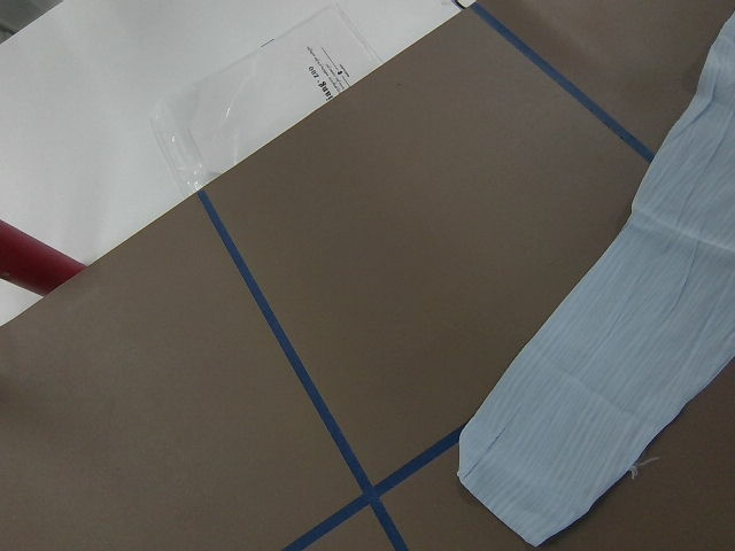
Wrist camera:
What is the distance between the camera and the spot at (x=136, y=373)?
about 22.3 in
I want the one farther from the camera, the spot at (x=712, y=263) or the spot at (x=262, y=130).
the spot at (x=262, y=130)
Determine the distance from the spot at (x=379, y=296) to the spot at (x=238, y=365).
about 6.3 in
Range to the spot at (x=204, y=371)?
about 21.6 in
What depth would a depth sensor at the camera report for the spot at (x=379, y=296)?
about 21.0 in
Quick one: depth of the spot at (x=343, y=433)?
about 19.4 in
